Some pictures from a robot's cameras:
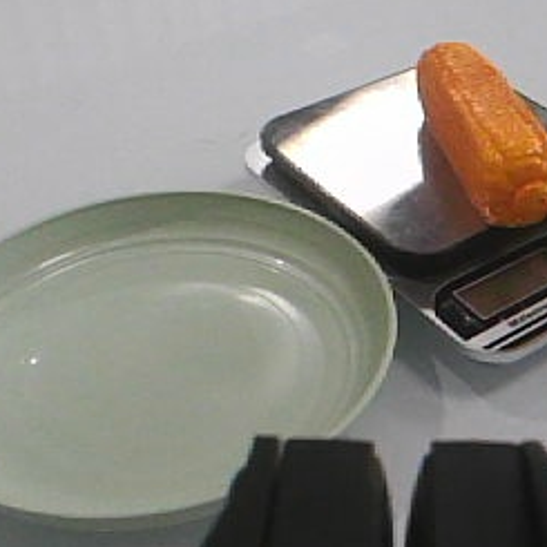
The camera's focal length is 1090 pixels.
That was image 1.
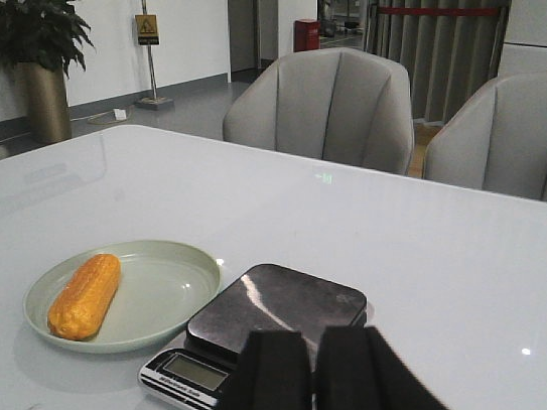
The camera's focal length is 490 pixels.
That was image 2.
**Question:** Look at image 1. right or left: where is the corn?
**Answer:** right

